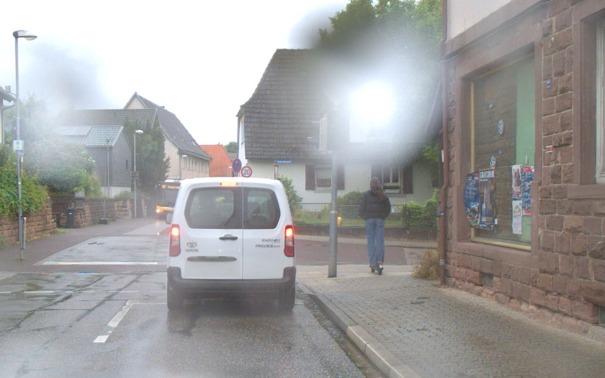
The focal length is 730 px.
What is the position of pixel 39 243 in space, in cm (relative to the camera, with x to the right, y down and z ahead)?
(-806, 160, 2209)

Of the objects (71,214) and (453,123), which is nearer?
(453,123)

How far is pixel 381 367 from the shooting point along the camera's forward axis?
271 inches

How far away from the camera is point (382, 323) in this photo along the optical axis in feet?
27.9

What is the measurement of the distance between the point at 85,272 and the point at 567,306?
11.0 meters

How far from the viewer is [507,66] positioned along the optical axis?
33.5ft

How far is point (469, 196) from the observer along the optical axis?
11.4 m

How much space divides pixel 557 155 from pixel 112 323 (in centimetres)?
557

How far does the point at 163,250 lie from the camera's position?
9.53m

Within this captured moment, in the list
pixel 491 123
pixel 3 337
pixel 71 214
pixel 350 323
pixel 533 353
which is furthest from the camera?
pixel 71 214

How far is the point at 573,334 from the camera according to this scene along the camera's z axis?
7.52 m

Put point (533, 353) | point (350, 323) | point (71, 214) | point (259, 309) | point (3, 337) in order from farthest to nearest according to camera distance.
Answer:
point (71, 214) > point (259, 309) > point (350, 323) > point (3, 337) > point (533, 353)

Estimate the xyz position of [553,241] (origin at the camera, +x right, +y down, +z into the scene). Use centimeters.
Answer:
(281, 56, 838)

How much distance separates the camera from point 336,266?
17.4 m

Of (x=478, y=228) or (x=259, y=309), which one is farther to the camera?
(x=478, y=228)

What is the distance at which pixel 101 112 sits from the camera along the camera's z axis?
69684 mm

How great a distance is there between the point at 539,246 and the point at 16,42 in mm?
18785

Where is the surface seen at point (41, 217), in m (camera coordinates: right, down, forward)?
(-9.45, 0.99, 26.06)

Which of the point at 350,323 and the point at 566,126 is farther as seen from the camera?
the point at 350,323

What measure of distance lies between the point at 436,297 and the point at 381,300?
2.71 ft

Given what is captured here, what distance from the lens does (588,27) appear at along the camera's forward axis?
7801 mm

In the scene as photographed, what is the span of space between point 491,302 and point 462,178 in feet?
7.50

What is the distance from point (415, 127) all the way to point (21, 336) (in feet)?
104
